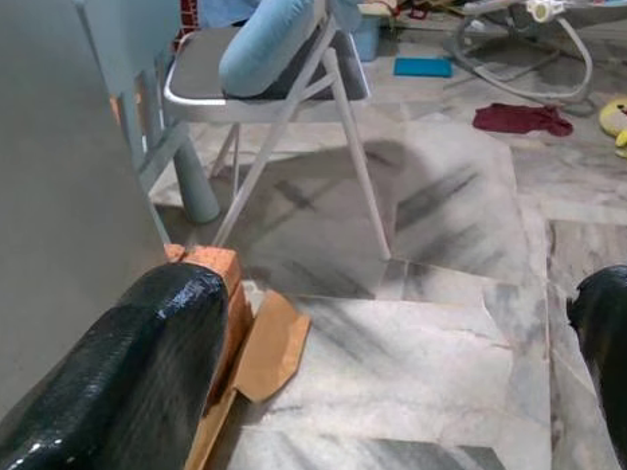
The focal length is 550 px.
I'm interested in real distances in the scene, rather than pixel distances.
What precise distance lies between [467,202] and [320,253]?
41.7 cm

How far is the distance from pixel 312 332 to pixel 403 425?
0.879ft

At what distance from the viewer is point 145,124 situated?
3.535 ft

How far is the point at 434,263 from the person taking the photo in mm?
1221

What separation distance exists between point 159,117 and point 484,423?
833 millimetres

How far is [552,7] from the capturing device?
1.62 meters

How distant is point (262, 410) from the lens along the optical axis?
0.97 meters

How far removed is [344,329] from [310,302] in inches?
4.05

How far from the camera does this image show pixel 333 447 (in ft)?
2.97

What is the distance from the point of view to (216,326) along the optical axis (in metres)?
0.10

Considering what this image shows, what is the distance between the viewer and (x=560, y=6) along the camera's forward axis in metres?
1.60

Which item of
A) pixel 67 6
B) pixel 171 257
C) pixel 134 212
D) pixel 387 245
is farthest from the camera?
pixel 387 245

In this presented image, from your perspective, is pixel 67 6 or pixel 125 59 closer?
pixel 67 6

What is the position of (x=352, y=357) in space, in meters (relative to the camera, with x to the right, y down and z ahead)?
(0.075, 0.236, 1.039)

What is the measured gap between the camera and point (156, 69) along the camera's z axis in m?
1.05

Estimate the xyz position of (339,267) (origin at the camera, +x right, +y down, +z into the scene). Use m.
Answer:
(0.059, 0.075, 1.233)

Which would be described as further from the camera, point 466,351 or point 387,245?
point 387,245

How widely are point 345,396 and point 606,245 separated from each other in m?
0.73

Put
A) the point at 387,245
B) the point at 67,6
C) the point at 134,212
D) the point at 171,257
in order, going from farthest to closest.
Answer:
the point at 387,245, the point at 171,257, the point at 134,212, the point at 67,6

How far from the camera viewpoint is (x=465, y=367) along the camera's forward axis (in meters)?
1.00

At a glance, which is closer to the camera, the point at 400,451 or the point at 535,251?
the point at 400,451

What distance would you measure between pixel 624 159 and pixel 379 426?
1107 millimetres

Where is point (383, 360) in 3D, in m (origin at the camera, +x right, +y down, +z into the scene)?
(0.134, 0.240, 1.030)
